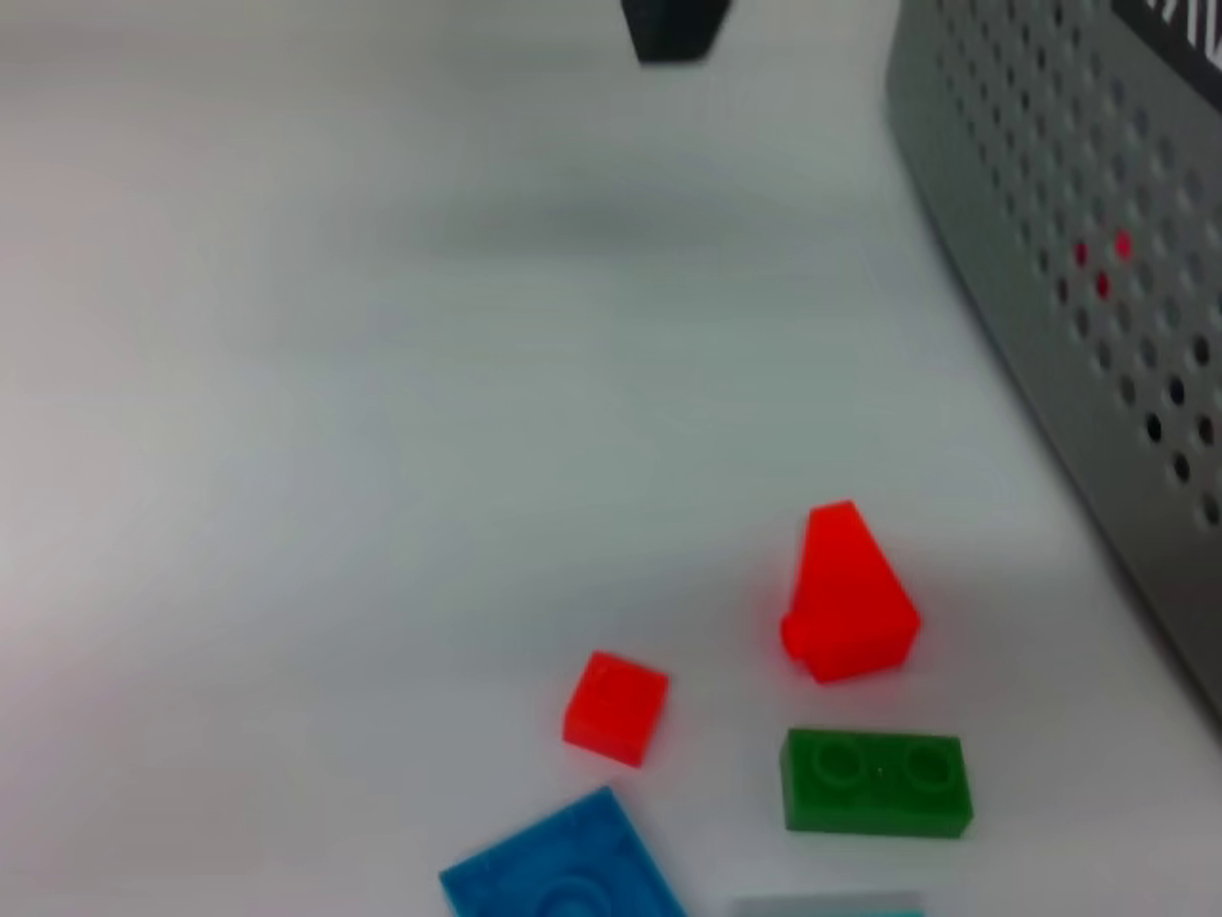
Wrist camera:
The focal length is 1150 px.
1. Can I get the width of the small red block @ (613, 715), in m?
0.016 m
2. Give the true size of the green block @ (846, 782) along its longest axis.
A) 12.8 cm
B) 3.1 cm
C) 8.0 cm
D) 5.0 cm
B) 3.1 cm
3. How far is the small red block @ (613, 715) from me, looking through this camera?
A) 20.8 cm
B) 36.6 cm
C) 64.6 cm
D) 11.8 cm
A) 20.8 cm
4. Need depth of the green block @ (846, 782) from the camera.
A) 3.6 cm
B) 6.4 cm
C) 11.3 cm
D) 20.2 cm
D) 20.2 cm
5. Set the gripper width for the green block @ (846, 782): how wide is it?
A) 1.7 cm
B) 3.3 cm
A) 1.7 cm
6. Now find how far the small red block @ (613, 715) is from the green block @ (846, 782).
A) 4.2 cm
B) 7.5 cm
A) 4.2 cm
